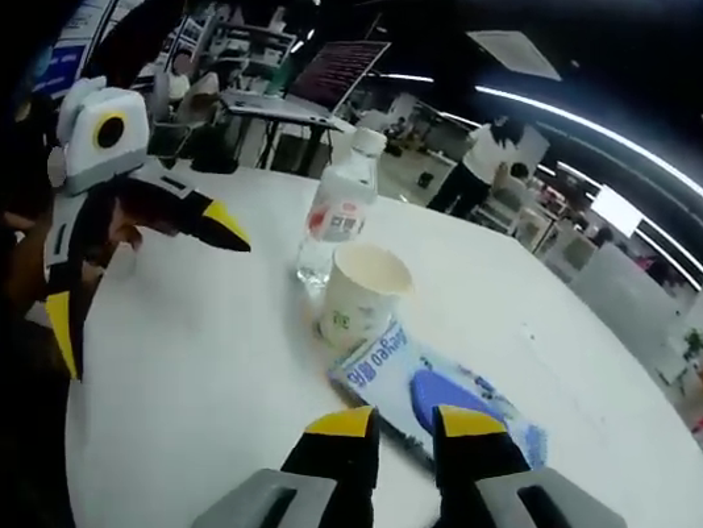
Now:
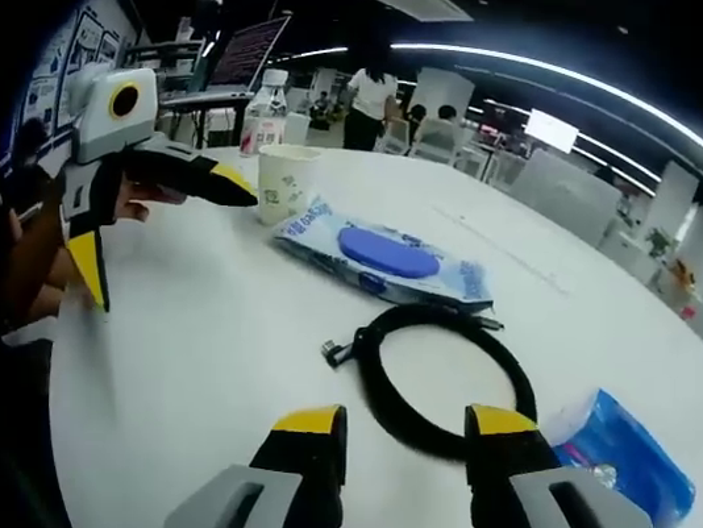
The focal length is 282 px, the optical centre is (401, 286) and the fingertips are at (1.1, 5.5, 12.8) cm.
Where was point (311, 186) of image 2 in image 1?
[390, 311]
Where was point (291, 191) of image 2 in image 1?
[367, 322]
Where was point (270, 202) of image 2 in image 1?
[338, 324]
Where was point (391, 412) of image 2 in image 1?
out of view
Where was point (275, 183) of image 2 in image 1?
[349, 309]
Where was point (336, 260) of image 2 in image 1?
[410, 439]
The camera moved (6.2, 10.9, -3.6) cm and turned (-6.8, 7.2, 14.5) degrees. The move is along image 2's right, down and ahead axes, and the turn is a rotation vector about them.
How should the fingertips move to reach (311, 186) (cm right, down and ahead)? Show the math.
In image 1: (390, 311)
Lens distortion: too large to triangulate
Depth by eye ≈ 27.9 cm
Right of the camera ≈ -9.7 cm
Down from the camera ≈ -10.8 cm
Offset = (right, down, depth) − fingertips = (-9.7, -10.8, 27.9) − (1.1, 5.5, 12.8) = (-10.8, -16.3, 15.1) cm
Between the fingers? no
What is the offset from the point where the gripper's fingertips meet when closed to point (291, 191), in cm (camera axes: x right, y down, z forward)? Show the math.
In image 1: (367, 322)
Lens distortion: too large to triangulate
Depth by eye ≈ 26.0 cm
Right of the camera ≈ -11.2 cm
Down from the camera ≈ -9.7 cm
Offset = (right, down, depth) − fingertips = (-11.2, -9.7, 26.0) − (1.1, 5.5, 12.8) = (-12.3, -15.2, 13.2) cm
Between the fingers? no
